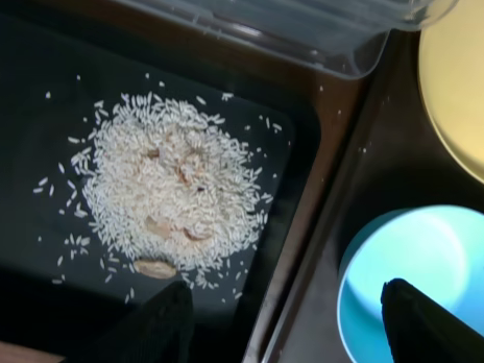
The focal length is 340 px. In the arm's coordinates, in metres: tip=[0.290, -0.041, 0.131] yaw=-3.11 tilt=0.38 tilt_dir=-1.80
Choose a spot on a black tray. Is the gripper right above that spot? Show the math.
Black tray: at (19, 56)
Spot straight below the gripper: (262, 208)
Error right in the image ≈ -0.152 m
Error up in the image ≈ 0.096 m
Image right, in the arm's axes = (cos(yaw), sin(yaw)) = (cos(-3.11), sin(-3.11)) = (-1.000, -0.032)
Image up, in the arm's axes = (-sin(yaw), cos(yaw)) = (0.032, -1.000)
Move = error right * image right + error up * image up = -0.152 * (-1.000, -0.032) + 0.096 * (0.032, -1.000) = (0.155, -0.091) m
New position = tip + move = (0.290, -0.041) + (0.155, -0.091) = (0.445, -0.132) m
Length of the move = sqrt(0.155^2 + (-0.091)^2) = 0.180 m
Lined up (within 0.02 m)? 0.180 >= 0.02, so no
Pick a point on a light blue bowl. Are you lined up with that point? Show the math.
Light blue bowl: at (441, 246)
Spot straight below the gripper: (262, 208)
Error right in the image ≈ 0.128 m
Error up in the image ≈ -0.027 m
Image right, in the arm's axes = (cos(yaw), sin(yaw)) = (cos(-3.11), sin(-3.11)) = (-1.000, -0.032)
Image up, in the arm's axes = (-sin(yaw), cos(yaw)) = (0.032, -1.000)
Move = error right * image right + error up * image up = 0.128 * (-1.000, -0.032) + (-0.027) * (0.032, -1.000) = (-0.129, 0.023) m
New position = tip + move = (0.290, -0.041) + (-0.129, 0.023) = (0.161, -0.018) m
Length of the move = sqrt((-0.129)^2 + 0.023^2) = 0.131 m
Lined up (within 0.02 m)? 0.131 >= 0.02, so no
